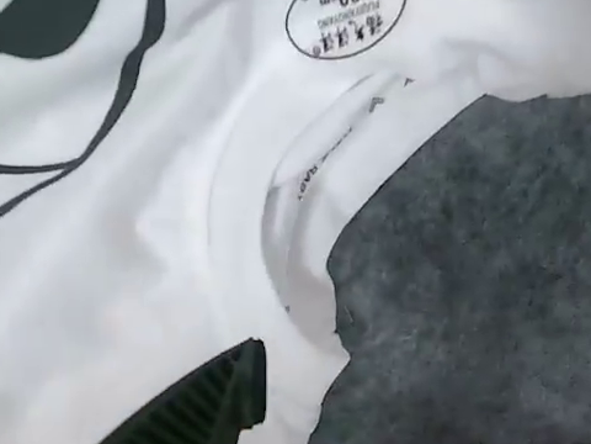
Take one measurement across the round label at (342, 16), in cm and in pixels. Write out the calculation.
Physical size ≈ 3.3 cm
Edges: (287, 16), (400, 16)
Size in pixels = 400 - 287 = 113 px
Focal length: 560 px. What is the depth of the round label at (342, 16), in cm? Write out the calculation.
Depth = focal length * physical size / size in pixels = 560 * 3.3 / 113 = 16.4 cm
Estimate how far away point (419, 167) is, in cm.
17.9
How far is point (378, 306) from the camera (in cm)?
19.0
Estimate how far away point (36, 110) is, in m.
0.160
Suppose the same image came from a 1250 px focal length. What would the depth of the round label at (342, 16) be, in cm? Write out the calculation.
Depth = focal length * physical size / size in pixels = 1250 * 3.3 / 113 = 36.5 cm
